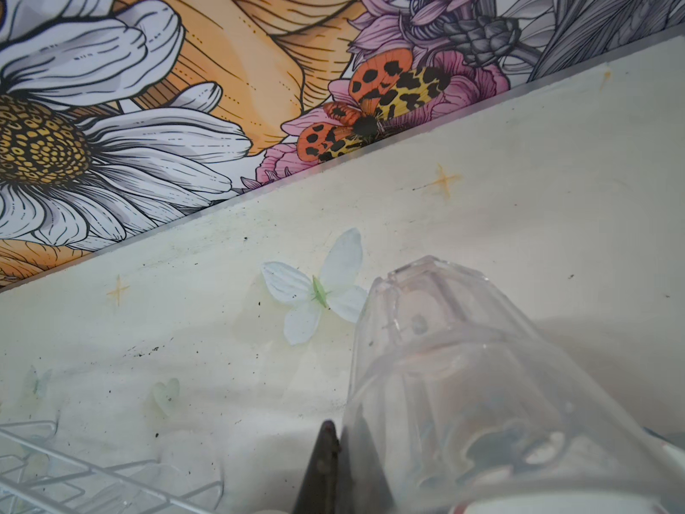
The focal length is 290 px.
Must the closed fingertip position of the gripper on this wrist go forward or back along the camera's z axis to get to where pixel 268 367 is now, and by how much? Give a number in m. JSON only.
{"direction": "forward", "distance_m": 0.173}

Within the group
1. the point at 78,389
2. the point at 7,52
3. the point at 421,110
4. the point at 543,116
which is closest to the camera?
the point at 7,52

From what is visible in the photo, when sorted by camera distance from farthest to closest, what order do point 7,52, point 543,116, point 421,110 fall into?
point 421,110, point 543,116, point 7,52

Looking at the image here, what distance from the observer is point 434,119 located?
0.301 meters

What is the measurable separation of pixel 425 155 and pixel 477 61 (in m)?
0.078

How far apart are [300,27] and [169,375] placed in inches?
12.24

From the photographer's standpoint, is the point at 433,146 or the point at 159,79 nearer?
the point at 159,79

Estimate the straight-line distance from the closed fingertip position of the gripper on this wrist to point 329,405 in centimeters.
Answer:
16.3

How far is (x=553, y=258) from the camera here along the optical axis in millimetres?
221

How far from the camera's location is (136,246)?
0.347 meters

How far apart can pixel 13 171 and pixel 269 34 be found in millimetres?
246

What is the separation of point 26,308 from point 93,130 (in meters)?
0.310

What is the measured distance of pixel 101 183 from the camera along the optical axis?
282mm

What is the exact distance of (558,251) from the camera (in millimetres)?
222

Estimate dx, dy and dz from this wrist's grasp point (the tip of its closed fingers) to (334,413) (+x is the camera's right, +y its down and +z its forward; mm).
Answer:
(-6, 69, 146)

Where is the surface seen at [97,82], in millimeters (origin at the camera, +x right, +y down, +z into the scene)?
(-164, -109, 200)

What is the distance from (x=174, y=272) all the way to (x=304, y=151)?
0.189 m

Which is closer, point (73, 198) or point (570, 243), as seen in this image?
point (570, 243)

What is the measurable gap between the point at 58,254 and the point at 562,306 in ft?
1.846

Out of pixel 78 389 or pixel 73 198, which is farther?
pixel 78 389

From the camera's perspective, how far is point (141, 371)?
0.303 meters

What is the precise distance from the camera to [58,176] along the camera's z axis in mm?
265

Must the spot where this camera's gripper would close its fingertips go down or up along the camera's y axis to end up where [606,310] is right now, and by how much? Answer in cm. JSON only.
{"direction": "up", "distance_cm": 1.9}

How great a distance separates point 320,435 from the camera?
3.22 inches

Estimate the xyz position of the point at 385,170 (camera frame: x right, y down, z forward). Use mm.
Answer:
(41, -76, 279)

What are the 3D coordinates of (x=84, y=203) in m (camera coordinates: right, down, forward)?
(-0.267, -0.051, 0.302)

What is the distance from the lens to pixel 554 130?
245 mm
